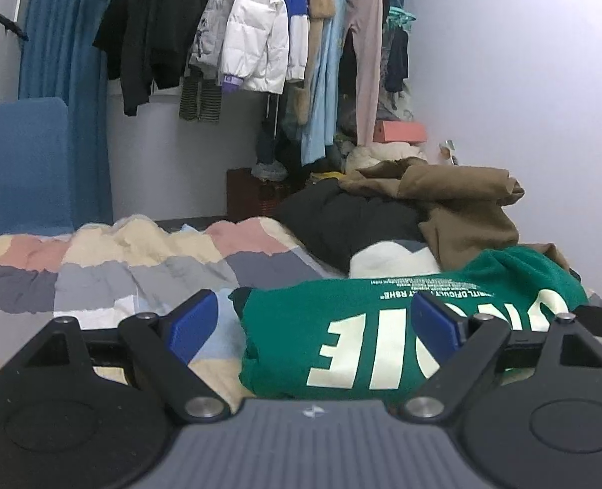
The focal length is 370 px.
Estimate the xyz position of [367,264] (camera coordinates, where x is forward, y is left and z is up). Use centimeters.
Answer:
(70.0, -12.7, -4.0)

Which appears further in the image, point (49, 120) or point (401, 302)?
point (49, 120)

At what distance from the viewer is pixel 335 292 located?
52.6 centimetres

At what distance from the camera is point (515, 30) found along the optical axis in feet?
4.96

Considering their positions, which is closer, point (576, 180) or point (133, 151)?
point (576, 180)

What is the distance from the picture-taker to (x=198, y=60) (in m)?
1.59

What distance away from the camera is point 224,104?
234.9 cm

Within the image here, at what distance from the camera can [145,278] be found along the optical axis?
0.71 metres

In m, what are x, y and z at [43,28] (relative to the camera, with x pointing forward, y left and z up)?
(1.524, 1.571, 1.219)

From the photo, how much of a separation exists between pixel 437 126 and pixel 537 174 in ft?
2.46

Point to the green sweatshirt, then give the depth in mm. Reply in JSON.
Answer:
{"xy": [365, 335], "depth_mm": 448}

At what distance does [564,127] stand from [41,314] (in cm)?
210.4

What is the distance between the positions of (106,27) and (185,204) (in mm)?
1336

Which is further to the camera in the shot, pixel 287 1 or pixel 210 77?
pixel 210 77

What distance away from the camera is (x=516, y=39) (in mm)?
1527

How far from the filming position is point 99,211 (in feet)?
6.96

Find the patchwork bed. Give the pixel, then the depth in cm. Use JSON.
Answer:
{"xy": [65, 274], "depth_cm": 68.1}

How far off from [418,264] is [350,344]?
300mm

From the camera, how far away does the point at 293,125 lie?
73.17 inches
